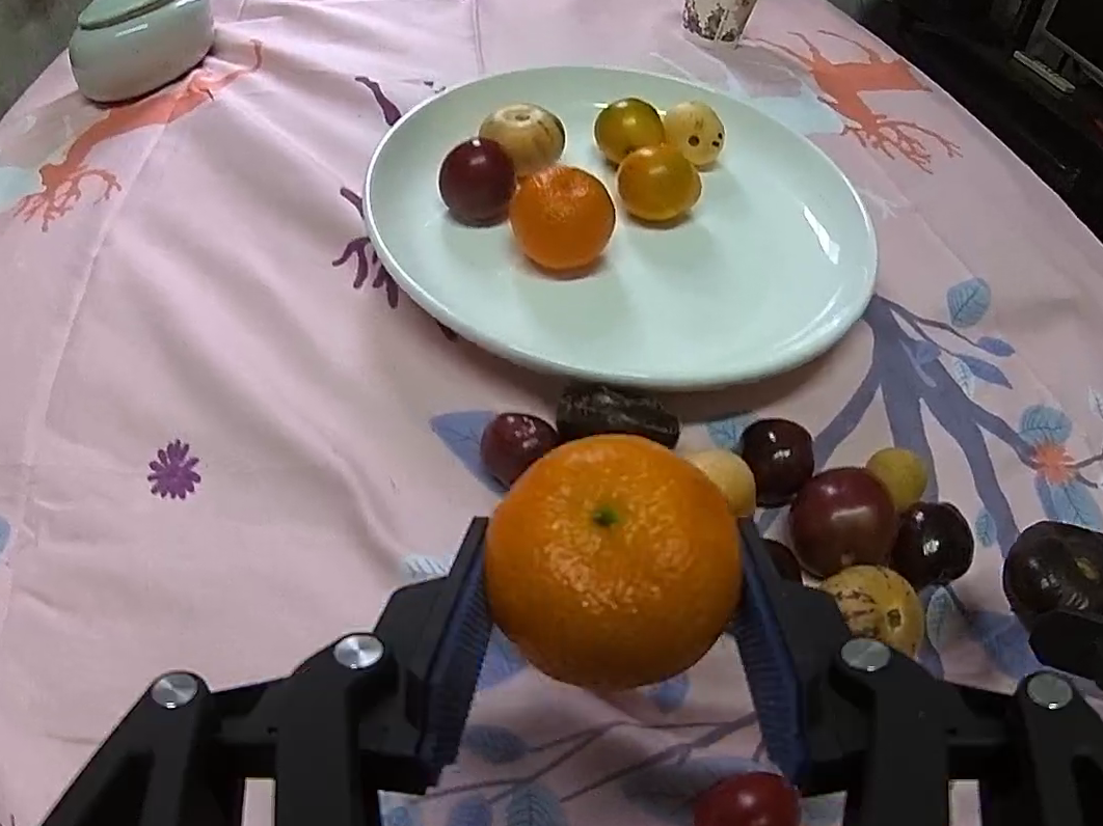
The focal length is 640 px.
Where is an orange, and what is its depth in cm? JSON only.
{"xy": [612, 555], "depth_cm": 9.4}
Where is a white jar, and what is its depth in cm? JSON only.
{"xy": [144, 31], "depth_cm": 35.3}
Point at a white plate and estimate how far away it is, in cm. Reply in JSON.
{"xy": [745, 288], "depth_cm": 30.7}
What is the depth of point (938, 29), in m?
1.04
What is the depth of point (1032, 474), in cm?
25.9
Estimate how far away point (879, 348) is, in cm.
29.7
